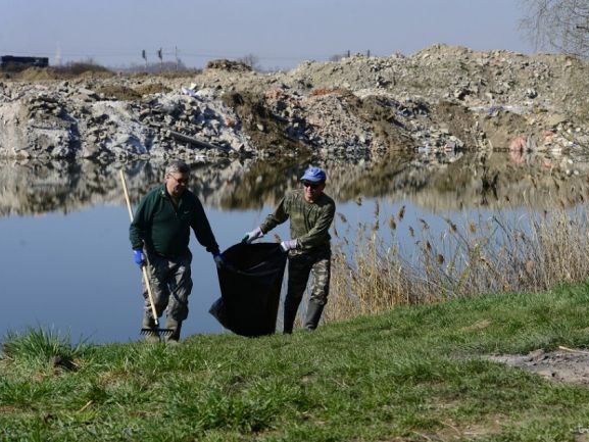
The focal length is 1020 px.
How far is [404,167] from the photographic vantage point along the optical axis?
41926 millimetres

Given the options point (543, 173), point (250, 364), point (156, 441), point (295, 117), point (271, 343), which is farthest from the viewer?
point (295, 117)

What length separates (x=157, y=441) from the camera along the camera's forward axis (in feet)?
16.8

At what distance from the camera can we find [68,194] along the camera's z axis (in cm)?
3088

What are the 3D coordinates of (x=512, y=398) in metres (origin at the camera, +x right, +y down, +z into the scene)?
(1.22, 1.00, 5.70)

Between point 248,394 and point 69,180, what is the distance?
29.9 metres

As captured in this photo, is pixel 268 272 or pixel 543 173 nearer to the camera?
pixel 268 272

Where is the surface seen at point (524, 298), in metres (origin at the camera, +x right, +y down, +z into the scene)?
(2.44, 0.82, 10.80)

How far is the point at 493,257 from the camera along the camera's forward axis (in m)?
14.3

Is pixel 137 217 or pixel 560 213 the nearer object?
pixel 137 217

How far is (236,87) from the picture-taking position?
58290 millimetres

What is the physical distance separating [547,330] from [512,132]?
49.4m

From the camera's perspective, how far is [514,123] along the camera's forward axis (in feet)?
188

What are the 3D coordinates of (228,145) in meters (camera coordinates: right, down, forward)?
(-2.97, -3.38, 45.48)

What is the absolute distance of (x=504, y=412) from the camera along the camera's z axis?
5.44 meters

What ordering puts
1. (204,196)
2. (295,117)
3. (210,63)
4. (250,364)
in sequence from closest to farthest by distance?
1. (250,364)
2. (204,196)
3. (295,117)
4. (210,63)

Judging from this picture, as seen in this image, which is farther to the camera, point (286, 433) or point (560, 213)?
point (560, 213)

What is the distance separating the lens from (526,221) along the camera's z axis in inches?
662

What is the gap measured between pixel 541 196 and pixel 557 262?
5.04m

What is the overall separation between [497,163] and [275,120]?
447 inches

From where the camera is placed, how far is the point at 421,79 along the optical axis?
6598 centimetres

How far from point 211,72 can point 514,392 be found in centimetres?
6093

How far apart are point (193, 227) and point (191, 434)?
215 inches
